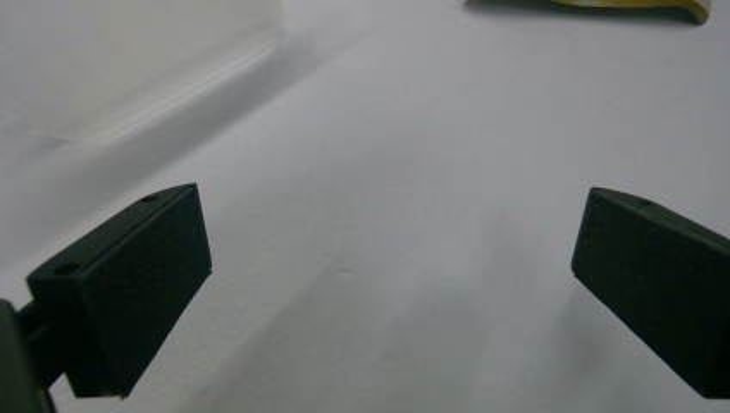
distance from camera to the spot at (455, 35): 20.3 centimeters
spatial distance the spot at (185, 62) to the spot at (327, 363): 15.2 centimeters
the spot at (293, 148) camera depth: 16.5 centimeters
measured depth of the spot at (424, 190): 14.8 centimeters
depth to the spot at (185, 62): 17.7 centimeters
the spot at (486, 319) distance from lens: 12.0 centimeters
the spot at (174, 226) camera distance: 8.0 centimeters
